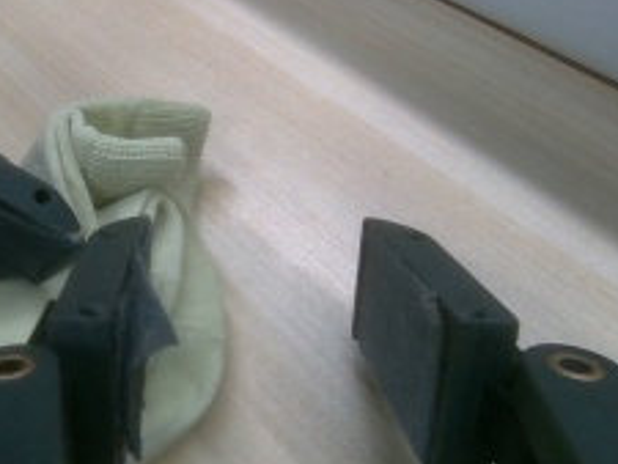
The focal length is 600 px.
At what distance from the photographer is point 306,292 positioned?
0.130 m

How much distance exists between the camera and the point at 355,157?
146 mm

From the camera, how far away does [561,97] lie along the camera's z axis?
0.148 meters

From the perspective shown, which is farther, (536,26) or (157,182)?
(536,26)

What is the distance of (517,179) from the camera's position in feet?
0.456

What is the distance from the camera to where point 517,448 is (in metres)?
0.069

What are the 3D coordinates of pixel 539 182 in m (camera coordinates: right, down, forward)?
(0.048, -0.011, 0.138)

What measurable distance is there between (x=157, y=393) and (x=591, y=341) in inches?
3.16

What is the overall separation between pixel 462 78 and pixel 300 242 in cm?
5.9

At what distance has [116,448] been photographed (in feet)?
0.223

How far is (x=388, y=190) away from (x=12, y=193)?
8.4 centimetres

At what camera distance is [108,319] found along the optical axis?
2.53 inches

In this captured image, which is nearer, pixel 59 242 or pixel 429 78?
pixel 59 242

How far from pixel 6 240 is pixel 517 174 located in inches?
4.19

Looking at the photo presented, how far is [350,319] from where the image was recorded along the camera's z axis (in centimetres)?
12.6

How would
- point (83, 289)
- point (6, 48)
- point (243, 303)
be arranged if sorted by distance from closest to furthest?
point (83, 289), point (243, 303), point (6, 48)

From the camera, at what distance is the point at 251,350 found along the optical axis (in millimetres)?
125

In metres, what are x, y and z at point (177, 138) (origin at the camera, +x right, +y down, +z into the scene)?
(-0.027, -0.019, 0.117)

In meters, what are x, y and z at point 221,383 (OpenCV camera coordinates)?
(-0.018, 0.030, 0.119)

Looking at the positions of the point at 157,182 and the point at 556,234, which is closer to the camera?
the point at 157,182

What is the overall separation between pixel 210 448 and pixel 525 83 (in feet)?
0.360

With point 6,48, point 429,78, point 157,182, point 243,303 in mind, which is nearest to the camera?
point 157,182
